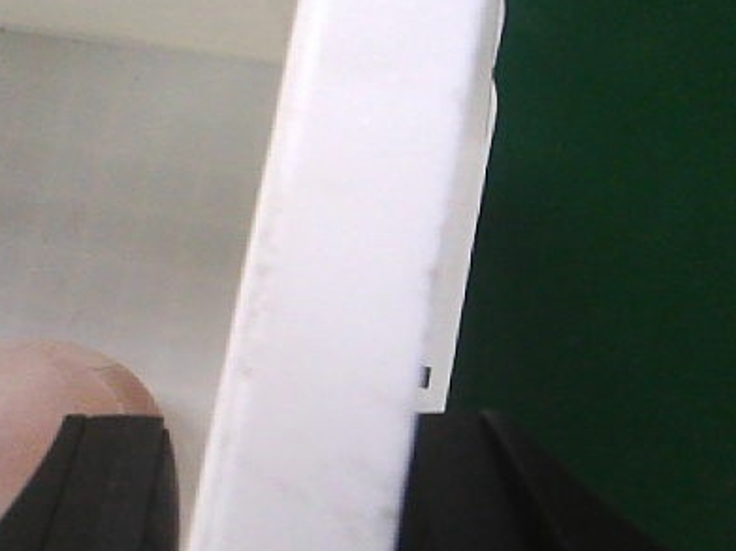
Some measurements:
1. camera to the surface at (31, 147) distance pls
Roughly 0.320 m.
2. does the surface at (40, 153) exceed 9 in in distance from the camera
Yes
